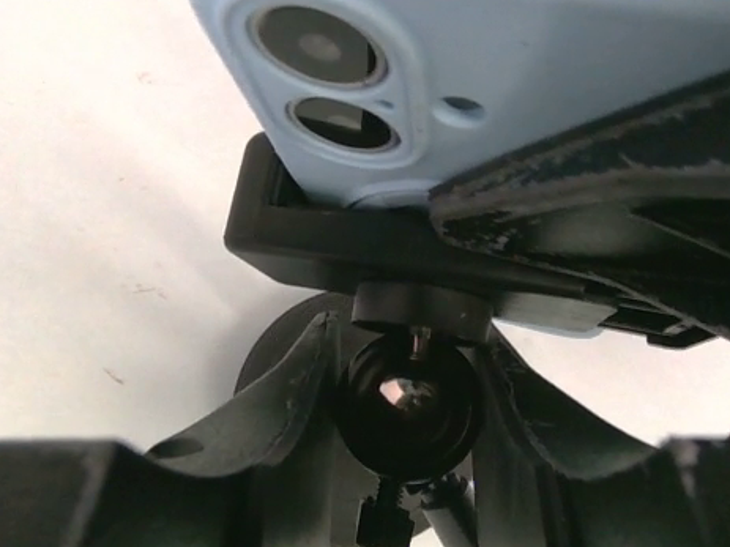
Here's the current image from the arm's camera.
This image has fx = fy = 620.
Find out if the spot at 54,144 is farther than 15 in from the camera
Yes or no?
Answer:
No.
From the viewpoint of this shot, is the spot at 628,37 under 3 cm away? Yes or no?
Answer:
No.
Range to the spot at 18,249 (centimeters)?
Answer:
~29.2 cm.
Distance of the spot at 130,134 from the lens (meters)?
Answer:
~0.306 m.
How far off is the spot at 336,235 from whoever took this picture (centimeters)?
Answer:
~12.1 cm.
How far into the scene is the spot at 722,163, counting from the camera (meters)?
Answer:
~0.058 m.
